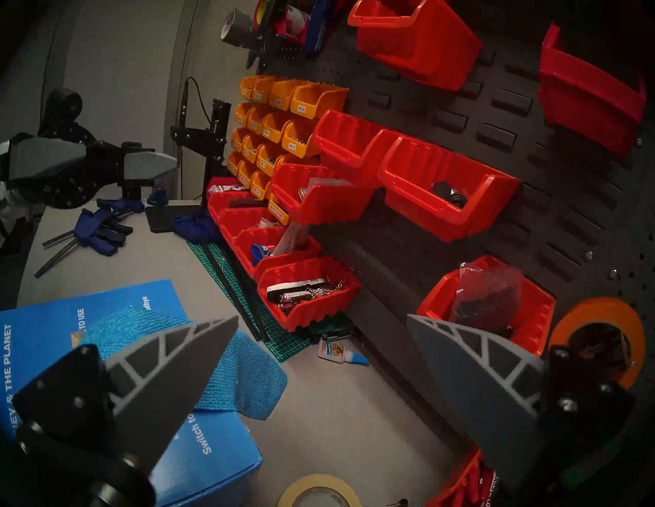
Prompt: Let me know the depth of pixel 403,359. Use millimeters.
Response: 414

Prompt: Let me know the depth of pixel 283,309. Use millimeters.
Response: 424

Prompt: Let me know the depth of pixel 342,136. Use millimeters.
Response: 347

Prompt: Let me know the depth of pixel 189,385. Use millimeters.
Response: 75

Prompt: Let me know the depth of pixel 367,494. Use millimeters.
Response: 298

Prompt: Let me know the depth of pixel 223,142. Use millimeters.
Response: 657

